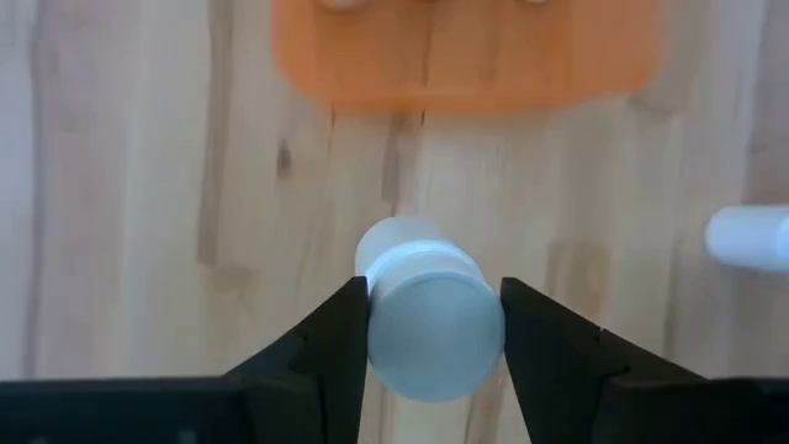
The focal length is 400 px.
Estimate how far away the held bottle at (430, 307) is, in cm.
9.5
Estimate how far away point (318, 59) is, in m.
0.24
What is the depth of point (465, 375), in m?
0.10
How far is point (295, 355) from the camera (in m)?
0.06
